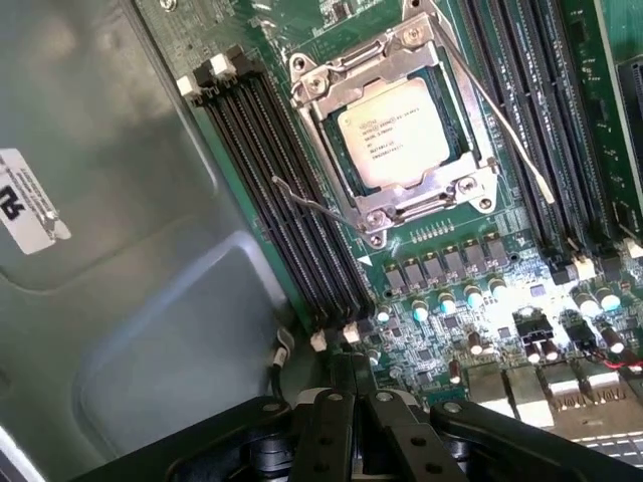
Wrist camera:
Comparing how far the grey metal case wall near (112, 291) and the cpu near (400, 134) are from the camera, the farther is the cpu.
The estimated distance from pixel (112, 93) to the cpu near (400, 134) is 12 centimeters.
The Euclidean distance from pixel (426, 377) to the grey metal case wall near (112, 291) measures 18 centimeters.
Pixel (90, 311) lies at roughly 12 centimeters from the camera.
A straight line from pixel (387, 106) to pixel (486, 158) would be 5 centimeters long.
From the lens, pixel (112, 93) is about 16 centimeters away.
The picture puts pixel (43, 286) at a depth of 11 centimeters.
